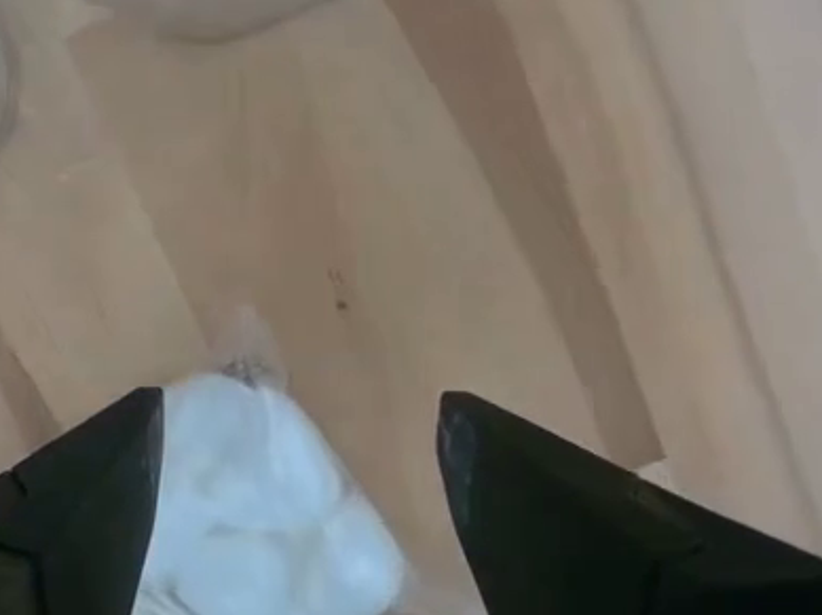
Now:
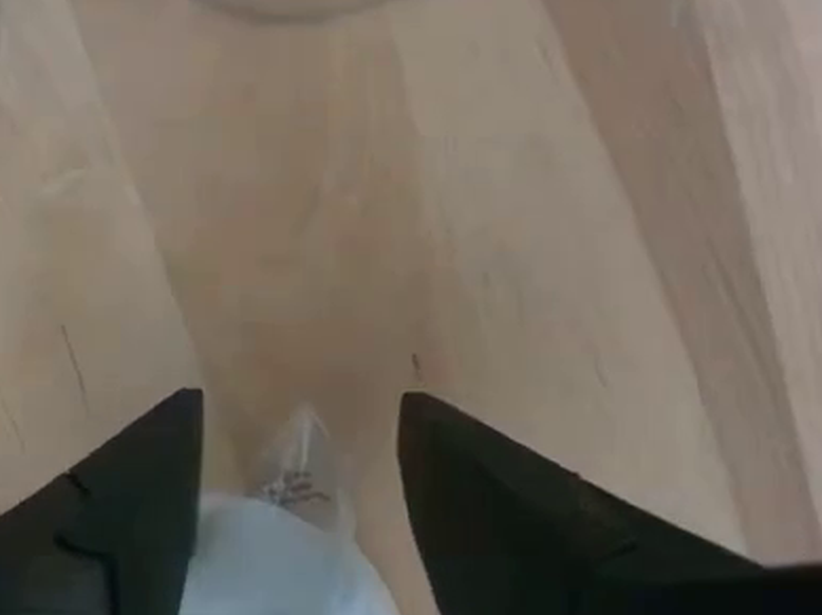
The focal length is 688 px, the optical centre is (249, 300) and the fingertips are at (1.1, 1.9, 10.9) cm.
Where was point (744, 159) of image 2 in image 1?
[550, 115]
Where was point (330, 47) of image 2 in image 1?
[248, 57]
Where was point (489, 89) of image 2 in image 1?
[360, 75]
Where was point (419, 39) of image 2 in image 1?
[311, 44]
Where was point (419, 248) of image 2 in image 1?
[326, 196]
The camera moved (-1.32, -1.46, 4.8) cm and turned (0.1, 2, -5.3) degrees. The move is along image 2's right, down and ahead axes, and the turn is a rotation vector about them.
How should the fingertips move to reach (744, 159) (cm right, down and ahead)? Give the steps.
Same point in image 1: (550, 115)
Lens distortion: small
Without the rotation = (550, 115) rotated by (-0.1, -2, 5.3) degrees = (537, 146)
Shift in x = 537 - 744 = -207 px
Pixels from centre = 537 - 249 = 288 px
Depth = (focal length * move right - pixels from centre * move ahead) / shift = (688 * (-1.32) - 288 * 4.8) / (-207) = (-908.16 - 1382.4) / (-207) = -2290.56 / (-207) = 11.1 cm
Right of the camera = (x - centre x) * depth / focal length = (744 - 249) * 11.1 / 688 = 8.0 cm
Down from the camera = (y - centre y) * depth / focal length = (159 - 300) * 11.1 / 688 = -2.3 cm
Offset = (right, down, depth) - fingertips = (8.0, -2.3, 11.1) - (1.1, 1.9, 10.9) = (6.9, -4.2, 0.2) cm
If I closed now, would that point be between the fingertips? no
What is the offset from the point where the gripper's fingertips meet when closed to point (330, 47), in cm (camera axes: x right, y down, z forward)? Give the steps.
Same point in image 1: (248, 57)
Lens distortion: small
Without the rotation = (248, 57) rotated by (-0.1, -2, 5.3) degrees = (246, 58)
Shift in x = 246 - 330 = -84 px
Pixels from centre = 246 - 249 = -3 px
Depth = (focal length * move right - pixels from centre * move ahead) / shift = (688 * (-1.32) - (-3) * 4.8) / (-84) = (-908.16 - (-14.4)) / (-84) = -893.76 / (-84) = 10.6 cm
Right of the camera = (x - centre x) * depth / focal length = (330 - 249) * 10.6 / 688 = 1.2 cm
Down from the camera = (y - centre y) * depth / focal length = (47 - 300) * 10.6 / 688 = -3.9 cm
Offset = (right, down, depth) - fingertips = (1.2, -3.9, 10.6) - (1.1, 1.9, 10.9) = (0.1, -5.8, -0.3) cm
If I closed now, would that point be between the fingertips? no
